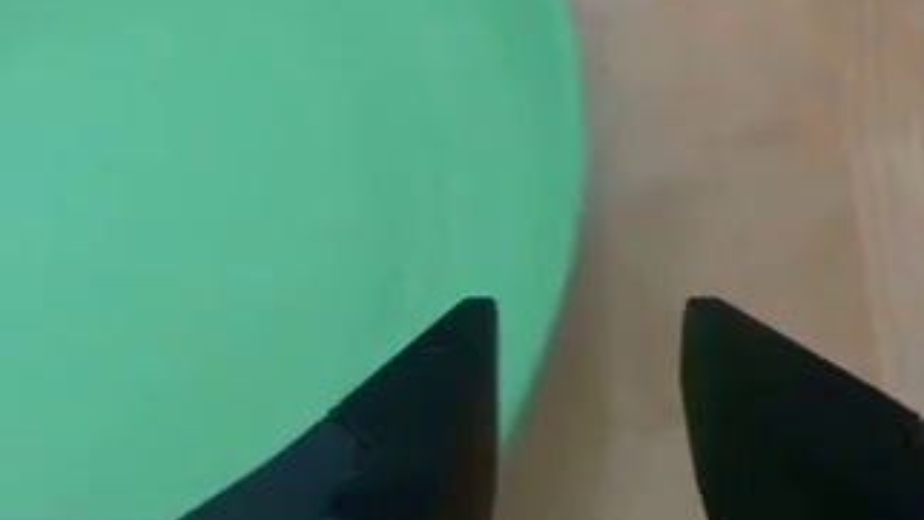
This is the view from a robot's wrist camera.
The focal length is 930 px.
In gripper-forward terms, how far away is the green plate at <73, 159> from the tips, in m?
0.106 metres.

left or right for the green plate at <73, 159>
Left.

